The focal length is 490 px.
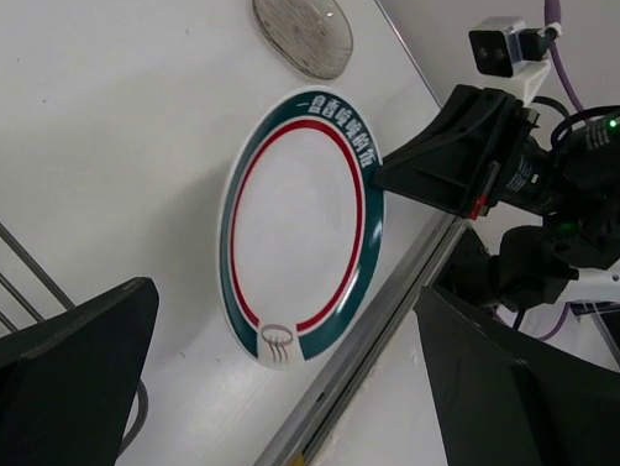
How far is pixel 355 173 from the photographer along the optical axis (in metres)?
0.350

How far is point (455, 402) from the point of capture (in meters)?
0.113

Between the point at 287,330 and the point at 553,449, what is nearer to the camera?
the point at 553,449

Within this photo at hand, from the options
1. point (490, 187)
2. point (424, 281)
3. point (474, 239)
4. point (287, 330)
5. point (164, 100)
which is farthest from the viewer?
point (474, 239)

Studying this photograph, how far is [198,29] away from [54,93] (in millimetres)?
171

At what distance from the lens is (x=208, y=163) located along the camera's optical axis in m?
0.452

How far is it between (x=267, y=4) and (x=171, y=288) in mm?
359

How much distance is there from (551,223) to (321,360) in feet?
0.831

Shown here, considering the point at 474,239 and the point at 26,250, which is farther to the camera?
the point at 474,239

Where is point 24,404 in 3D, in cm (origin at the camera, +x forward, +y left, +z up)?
(8.2, 4.9, -3.0)

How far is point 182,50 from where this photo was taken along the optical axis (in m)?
0.470

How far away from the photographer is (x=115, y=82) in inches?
16.33

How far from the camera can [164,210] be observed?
1.353 ft

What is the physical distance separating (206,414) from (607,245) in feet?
1.243

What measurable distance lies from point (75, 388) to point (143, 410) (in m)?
0.287

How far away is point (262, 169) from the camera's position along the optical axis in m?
0.281

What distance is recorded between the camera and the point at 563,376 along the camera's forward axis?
0.252 ft

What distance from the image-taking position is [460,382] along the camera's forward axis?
0.109 meters

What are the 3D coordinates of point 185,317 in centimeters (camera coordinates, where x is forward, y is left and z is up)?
(39.9, 10.3, -6.9)

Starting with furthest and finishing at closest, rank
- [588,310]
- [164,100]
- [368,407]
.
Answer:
[588,310], [368,407], [164,100]

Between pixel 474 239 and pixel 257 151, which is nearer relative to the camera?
pixel 257 151

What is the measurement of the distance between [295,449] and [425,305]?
1.125ft

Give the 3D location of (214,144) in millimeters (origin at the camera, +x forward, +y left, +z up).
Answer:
(463, 91, 85)
